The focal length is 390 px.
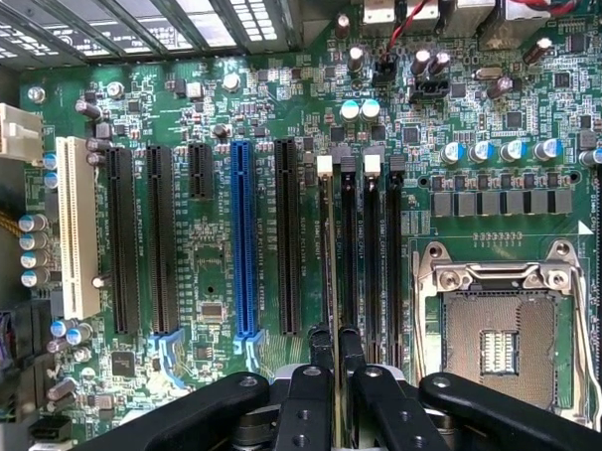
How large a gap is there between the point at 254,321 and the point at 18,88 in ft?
0.549

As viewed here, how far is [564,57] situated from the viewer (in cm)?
17.2

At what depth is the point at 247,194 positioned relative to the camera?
0.584 ft

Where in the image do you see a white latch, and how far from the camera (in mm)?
(325, 166), 166 mm

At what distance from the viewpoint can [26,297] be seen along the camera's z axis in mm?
198

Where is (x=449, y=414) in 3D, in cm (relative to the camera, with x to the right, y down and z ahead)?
(3.7, 4.7, 9.5)

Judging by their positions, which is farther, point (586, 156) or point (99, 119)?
point (99, 119)

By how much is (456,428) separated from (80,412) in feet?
0.620

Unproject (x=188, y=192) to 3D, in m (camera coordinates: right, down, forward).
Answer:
(-0.055, -0.016, 0.190)

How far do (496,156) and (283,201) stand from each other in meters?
0.098

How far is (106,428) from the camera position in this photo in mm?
198

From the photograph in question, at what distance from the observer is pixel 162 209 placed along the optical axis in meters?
0.186

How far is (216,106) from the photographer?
0.188 meters

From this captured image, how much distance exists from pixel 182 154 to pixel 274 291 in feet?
0.262

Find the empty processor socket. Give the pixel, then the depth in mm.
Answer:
(497,336), 176 mm

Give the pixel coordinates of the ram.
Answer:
(332,257)

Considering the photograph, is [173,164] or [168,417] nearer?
[168,417]

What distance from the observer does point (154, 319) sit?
0.183 m

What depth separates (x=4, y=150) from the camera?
0.173m

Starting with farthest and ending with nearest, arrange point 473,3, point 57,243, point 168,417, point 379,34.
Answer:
point 57,243
point 379,34
point 473,3
point 168,417
